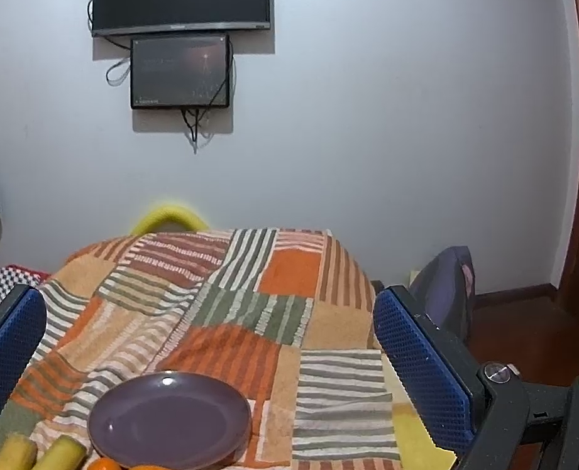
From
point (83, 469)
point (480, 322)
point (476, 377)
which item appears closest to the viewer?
point (476, 377)

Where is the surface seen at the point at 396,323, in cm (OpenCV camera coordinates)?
(3.2, 2.6, 11.1)

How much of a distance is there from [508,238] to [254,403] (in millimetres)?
1814

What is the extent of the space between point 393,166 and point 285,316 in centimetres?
112.5

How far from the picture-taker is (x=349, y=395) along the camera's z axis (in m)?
0.505

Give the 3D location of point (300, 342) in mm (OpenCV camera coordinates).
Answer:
(24, 188, 664)

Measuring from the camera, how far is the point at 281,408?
459 mm

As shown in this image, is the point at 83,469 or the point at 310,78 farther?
the point at 310,78

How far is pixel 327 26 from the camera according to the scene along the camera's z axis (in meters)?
1.417

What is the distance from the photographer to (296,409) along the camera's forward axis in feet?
1.510

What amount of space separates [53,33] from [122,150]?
62.8 cm

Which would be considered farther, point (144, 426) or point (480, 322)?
point (480, 322)

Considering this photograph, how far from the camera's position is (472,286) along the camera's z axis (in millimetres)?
1548

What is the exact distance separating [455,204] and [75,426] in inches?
68.05

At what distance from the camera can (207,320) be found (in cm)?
66.4

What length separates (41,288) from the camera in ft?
1.976

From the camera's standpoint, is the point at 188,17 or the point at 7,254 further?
the point at 7,254

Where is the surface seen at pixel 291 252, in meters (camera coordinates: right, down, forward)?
(0.005, 0.040, 0.900)

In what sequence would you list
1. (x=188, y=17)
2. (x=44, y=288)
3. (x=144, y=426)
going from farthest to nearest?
(x=188, y=17) > (x=44, y=288) > (x=144, y=426)

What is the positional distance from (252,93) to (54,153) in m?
0.901

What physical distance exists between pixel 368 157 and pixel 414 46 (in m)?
0.531

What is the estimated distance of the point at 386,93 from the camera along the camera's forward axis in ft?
5.015

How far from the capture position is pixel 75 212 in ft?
5.003
